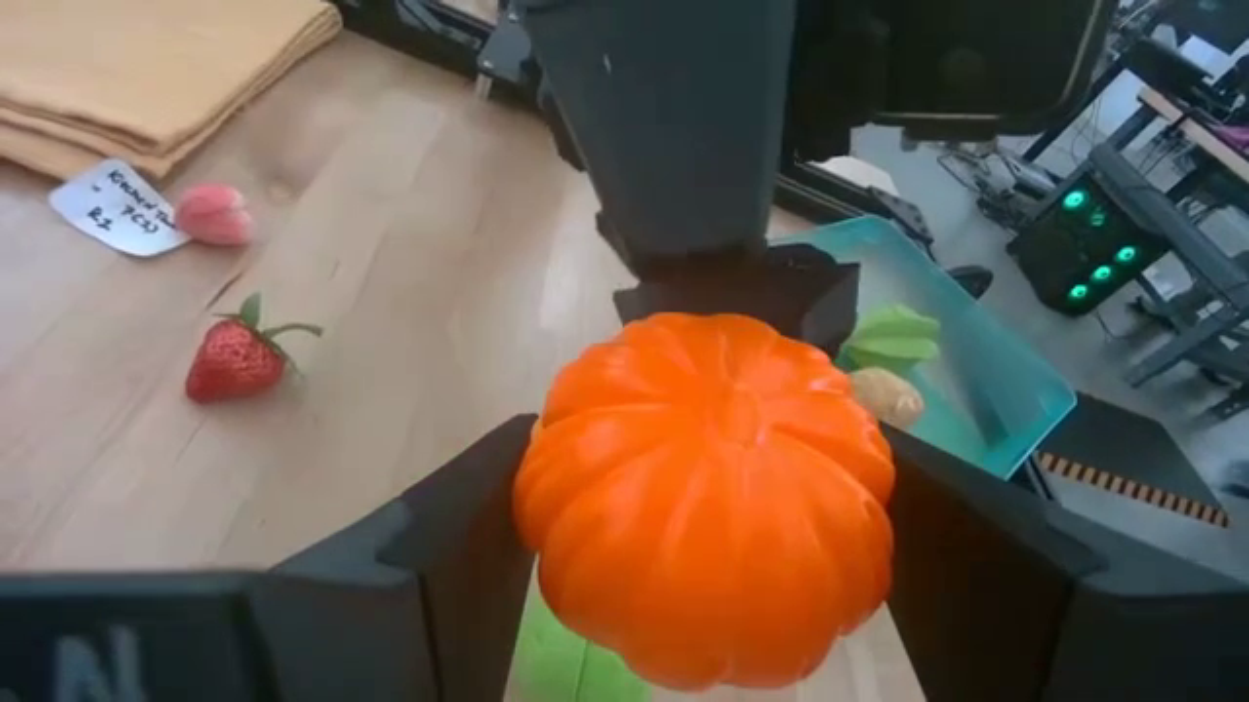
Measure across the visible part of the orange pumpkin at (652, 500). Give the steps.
True size ≈ 4.8 cm
Endpoints: (513, 497), (886, 506)
Apparent size = √((886 − 513)² + (506 − 497)²) = 373 px
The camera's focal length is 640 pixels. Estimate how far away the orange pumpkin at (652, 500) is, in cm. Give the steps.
Distance from the camera = focal length × true size / apparent size = 640 × 4.8 / 373 = 8.2 cm
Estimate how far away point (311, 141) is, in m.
0.379
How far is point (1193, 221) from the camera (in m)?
2.705
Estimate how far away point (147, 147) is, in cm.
29.6
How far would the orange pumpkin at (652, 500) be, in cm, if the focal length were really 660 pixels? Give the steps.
Distance from the camera = focal length × true size / apparent size = 660 × 4.8 / 373 = 8.5 cm
